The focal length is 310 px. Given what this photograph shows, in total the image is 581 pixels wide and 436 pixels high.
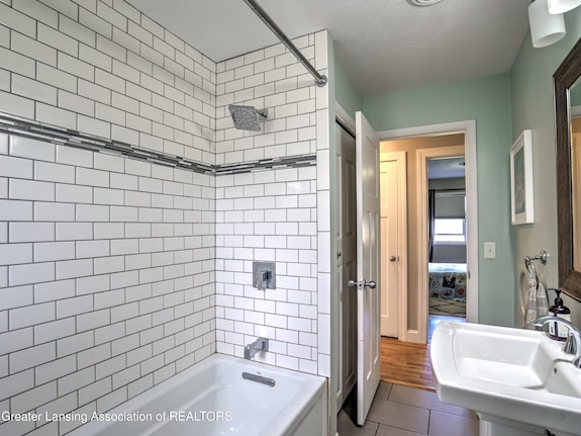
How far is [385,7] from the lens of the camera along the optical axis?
157 centimetres

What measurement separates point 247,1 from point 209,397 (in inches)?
76.8

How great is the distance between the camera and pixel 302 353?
1.80 meters

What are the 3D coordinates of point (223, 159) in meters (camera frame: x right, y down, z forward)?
(-0.44, -0.39, 2.07)

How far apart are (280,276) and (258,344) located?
44 cm

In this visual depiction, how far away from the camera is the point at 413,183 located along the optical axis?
359 cm

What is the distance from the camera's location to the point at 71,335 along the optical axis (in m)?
1.29

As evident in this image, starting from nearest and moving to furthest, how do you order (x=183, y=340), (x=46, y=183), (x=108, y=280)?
1. (x=46, y=183)
2. (x=108, y=280)
3. (x=183, y=340)

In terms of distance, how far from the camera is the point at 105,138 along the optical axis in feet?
4.69

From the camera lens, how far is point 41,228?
3.93ft

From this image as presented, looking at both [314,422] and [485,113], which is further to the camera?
[485,113]

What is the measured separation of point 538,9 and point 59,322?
2.23 meters

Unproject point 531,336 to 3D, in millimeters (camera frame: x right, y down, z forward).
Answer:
(1043, 511, 1336)

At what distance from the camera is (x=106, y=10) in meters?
1.43

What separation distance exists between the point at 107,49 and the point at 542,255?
7.54ft

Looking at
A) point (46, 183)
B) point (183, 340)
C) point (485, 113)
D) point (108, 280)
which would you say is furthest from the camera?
point (485, 113)

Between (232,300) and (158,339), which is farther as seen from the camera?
(232,300)

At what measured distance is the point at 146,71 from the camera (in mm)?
1631

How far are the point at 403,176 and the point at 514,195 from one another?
64.6 inches

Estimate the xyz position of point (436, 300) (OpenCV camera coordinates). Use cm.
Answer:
(238, 136, 507)

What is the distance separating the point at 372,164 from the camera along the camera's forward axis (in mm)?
2315

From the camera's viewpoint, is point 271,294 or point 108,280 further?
point 271,294

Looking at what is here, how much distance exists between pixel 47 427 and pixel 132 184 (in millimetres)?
1037
